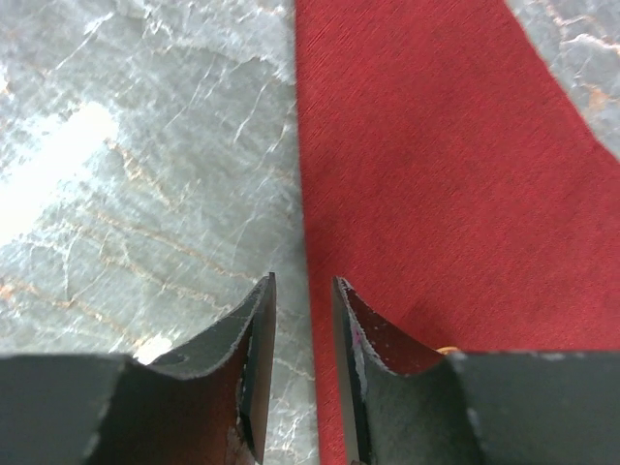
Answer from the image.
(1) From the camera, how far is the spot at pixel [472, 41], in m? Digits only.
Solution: 0.169
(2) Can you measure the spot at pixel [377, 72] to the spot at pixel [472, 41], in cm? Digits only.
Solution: 5.0
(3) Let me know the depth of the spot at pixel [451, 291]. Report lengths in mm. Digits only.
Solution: 189
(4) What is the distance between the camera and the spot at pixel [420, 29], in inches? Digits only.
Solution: 6.4
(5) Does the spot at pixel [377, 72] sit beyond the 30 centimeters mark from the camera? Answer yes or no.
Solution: No
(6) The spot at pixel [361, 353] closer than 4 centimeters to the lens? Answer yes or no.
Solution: No
